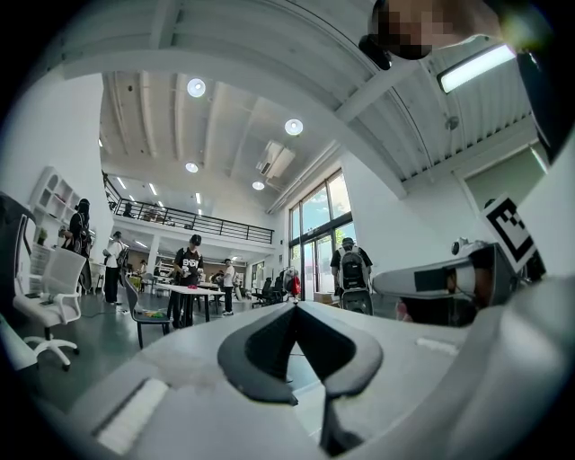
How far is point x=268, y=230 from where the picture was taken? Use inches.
258.0in.
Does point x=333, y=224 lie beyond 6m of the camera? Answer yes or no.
No.
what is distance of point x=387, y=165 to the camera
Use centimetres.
155.8cm.
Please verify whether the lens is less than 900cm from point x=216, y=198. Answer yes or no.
Yes.
